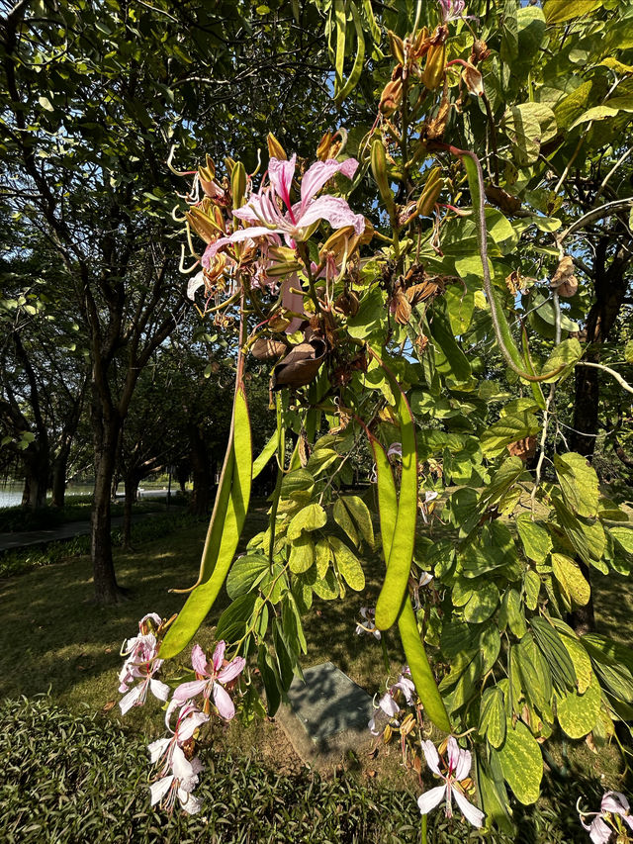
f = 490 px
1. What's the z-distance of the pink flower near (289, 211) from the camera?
13.8 inches
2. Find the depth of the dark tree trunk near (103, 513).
132.5 inches
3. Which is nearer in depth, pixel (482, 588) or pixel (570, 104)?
Pixel (570, 104)
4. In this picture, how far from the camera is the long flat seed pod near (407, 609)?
13.2 inches
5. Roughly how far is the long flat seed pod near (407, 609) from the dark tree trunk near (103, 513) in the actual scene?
135.0 inches
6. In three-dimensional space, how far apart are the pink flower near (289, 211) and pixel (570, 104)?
13.4 inches
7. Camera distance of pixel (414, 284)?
18.6 inches
